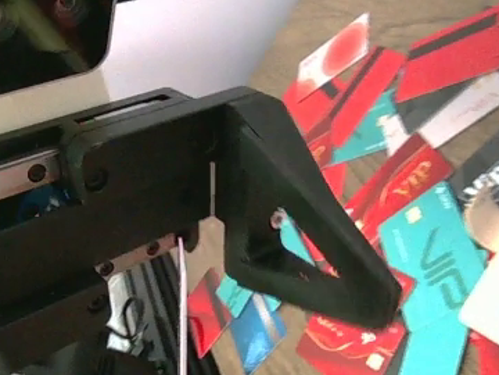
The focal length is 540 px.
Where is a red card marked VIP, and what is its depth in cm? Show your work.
Pixel: (458, 54)
Opposite edges: (406, 68), (498, 38)
Size in pixels = sqrt((498 - 406)**2 + (68 - 38)**2) = 97 px
Physical size ~ 7.0 cm
Depth = focal length * physical size / size in pixels = 540 * 7.0 / 97 = 39.0 cm
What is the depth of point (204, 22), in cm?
67.8
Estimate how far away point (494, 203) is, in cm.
28.8
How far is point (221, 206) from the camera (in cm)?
19.0
